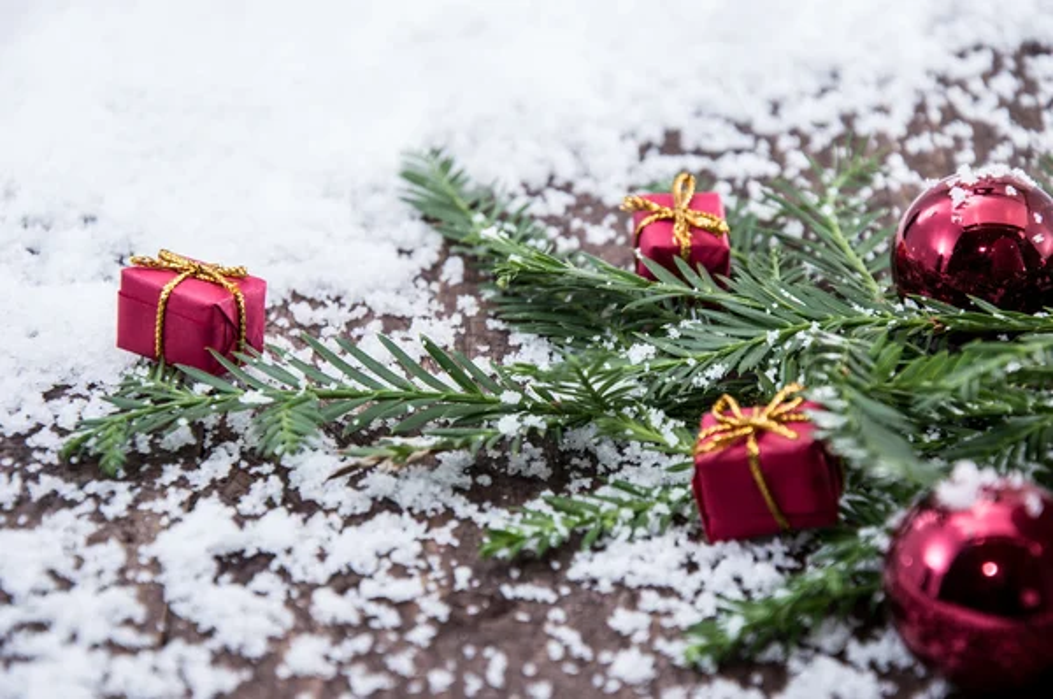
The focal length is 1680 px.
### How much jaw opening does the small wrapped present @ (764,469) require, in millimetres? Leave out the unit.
31

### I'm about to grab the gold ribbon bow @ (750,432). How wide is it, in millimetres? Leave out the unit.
24

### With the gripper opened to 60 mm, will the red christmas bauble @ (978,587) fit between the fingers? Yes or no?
yes

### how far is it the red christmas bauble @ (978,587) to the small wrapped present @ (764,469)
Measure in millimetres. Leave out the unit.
49

